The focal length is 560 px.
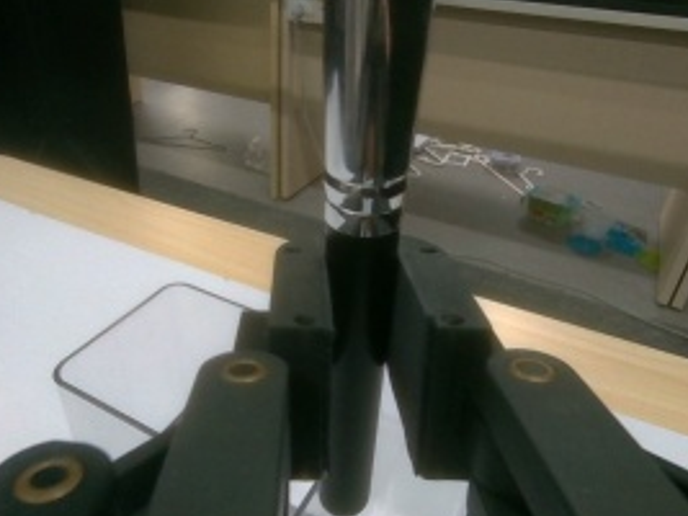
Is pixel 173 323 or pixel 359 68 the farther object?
pixel 173 323

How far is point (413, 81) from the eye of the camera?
0.064m

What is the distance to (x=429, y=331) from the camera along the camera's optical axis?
0.073m

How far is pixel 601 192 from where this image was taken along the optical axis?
80.00 inches

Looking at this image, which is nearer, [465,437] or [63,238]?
[465,437]

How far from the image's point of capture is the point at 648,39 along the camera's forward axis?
1237 mm

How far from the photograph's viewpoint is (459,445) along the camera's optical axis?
0.078 m

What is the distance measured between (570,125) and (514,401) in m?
1.484

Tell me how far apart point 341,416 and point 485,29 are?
1428 millimetres

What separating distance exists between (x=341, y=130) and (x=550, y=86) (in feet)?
4.774

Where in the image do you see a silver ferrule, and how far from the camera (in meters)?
(377, 89), 0.061 meters

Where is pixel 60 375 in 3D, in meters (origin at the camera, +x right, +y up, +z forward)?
(-0.088, -0.036, 0.168)

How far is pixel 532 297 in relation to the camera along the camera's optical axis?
1579mm

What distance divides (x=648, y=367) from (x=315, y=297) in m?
0.362

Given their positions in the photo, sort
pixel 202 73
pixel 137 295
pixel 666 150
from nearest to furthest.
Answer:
pixel 137 295 → pixel 666 150 → pixel 202 73

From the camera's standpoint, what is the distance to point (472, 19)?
1.357 m

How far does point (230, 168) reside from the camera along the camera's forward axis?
2.099 m

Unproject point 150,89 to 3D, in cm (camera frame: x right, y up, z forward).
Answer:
(-101.4, 88.5, 284.5)
